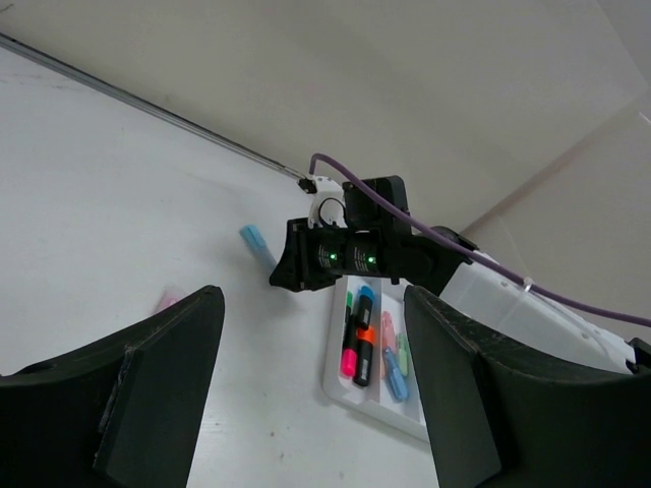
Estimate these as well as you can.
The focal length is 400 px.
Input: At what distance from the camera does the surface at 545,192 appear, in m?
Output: Maybe 0.955 m.
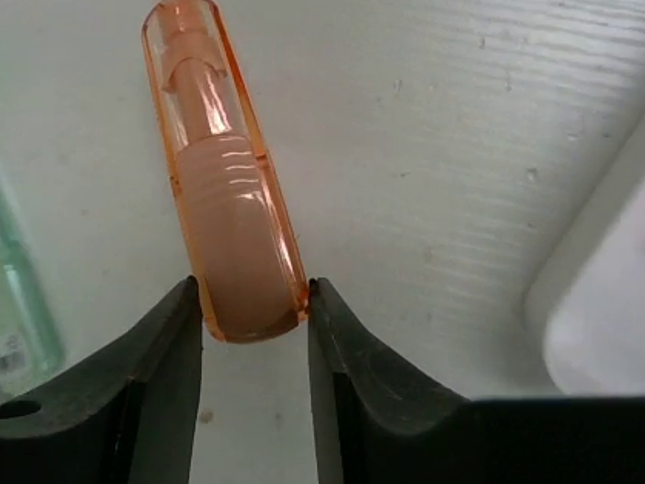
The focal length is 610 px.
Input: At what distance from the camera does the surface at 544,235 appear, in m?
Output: Maybe 0.174 m.
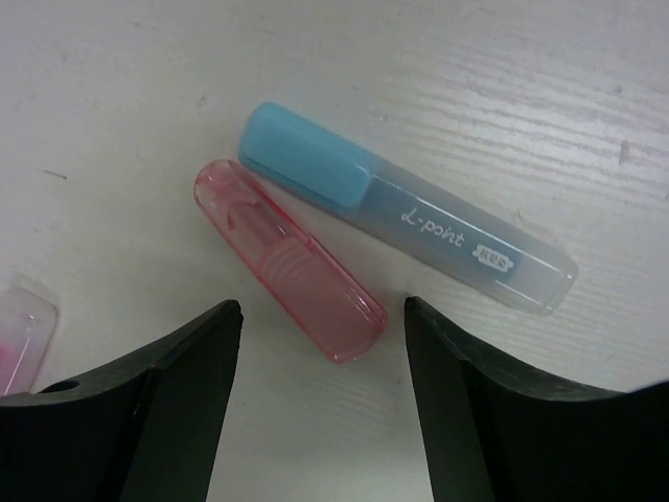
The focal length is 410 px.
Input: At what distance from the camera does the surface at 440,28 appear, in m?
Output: Maybe 0.133 m.
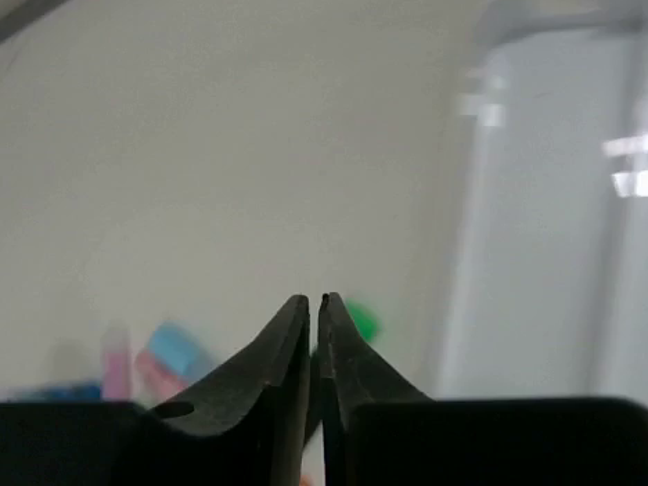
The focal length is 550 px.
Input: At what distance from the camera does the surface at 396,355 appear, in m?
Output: Maybe 0.307 m.
